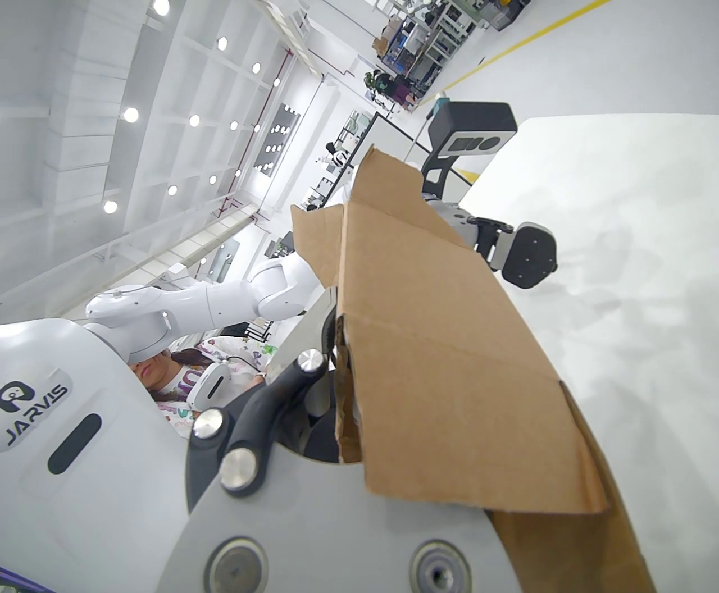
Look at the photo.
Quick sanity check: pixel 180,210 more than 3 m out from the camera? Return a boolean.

true

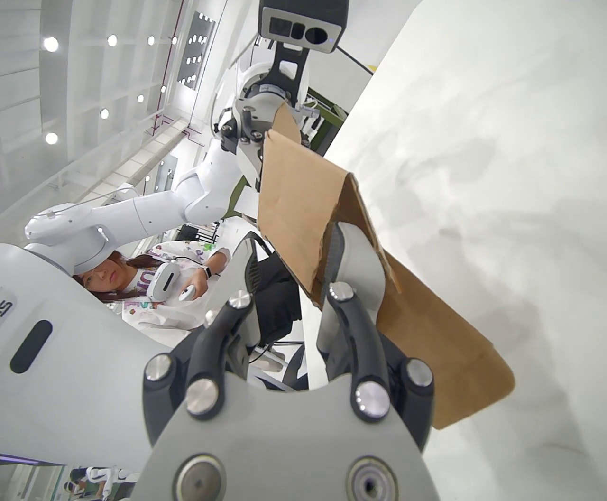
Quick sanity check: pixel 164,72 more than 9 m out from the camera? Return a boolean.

false

